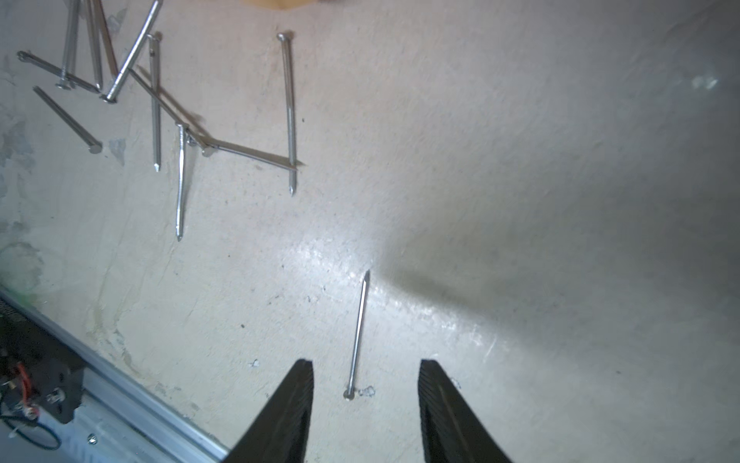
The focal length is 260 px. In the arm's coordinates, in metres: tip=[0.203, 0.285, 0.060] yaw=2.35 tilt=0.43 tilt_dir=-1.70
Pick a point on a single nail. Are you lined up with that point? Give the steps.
Single nail: pixel (358, 332)
Spot straight below the gripper: (392, 312)
Error right in the picture: about -0.020 m
Error up in the picture: about -0.014 m
Picture right, in the arm's axes = (cos(yaw), sin(yaw)) = (cos(2.35), sin(2.35)) = (-0.703, 0.711)
Picture up, in the arm's axes = (-sin(yaw), cos(yaw)) = (-0.711, -0.703)
Move = error right * picture right + error up * picture up = -0.020 * (-0.703, 0.711) + (-0.014) * (-0.711, -0.703) = (0.024, -0.004) m
Goal = tip + move = (0.203, 0.285) + (0.024, -0.004) = (0.227, 0.281) m
Distance to move = sqrt(0.024^2 + (-0.004)^2) = 0.024 m
Lined up (within 0.02 m)? 0.024 >= 0.02, so no
